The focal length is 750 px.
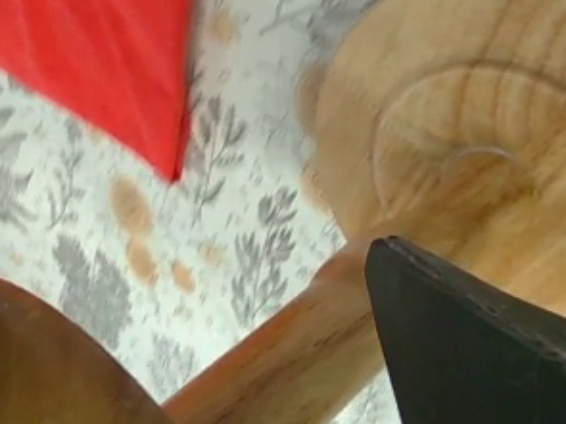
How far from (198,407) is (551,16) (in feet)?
0.534

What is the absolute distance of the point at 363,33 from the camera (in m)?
0.292

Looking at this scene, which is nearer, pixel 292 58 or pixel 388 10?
pixel 388 10

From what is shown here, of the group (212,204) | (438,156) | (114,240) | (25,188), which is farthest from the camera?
(25,188)

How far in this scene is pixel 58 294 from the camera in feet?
1.925

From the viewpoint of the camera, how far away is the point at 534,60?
0.243 meters

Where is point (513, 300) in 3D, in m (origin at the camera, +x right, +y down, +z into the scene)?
(0.033, 0.013, 0.117)

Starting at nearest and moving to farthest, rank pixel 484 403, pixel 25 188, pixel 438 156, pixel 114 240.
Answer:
pixel 484 403 < pixel 438 156 < pixel 114 240 < pixel 25 188

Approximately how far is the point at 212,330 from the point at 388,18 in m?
0.251

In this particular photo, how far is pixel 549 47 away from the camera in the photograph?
0.239 meters

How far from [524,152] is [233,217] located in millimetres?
187

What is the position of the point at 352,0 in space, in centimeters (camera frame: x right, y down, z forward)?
(2.7, -8.5, 30.4)

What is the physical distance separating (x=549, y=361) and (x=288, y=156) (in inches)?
10.88

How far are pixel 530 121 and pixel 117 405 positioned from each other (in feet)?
0.605

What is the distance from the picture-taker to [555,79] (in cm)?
24.1

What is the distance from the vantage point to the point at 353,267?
18.6cm

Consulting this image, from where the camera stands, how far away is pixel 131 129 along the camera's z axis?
41.3 cm

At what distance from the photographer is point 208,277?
446 millimetres

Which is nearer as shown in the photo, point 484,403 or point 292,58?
point 484,403

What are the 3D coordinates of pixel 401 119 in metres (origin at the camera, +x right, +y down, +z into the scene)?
(0.042, -0.034, 0.282)

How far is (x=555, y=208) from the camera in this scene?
0.256 meters

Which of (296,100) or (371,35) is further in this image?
(296,100)

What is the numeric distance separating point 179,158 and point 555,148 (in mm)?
207
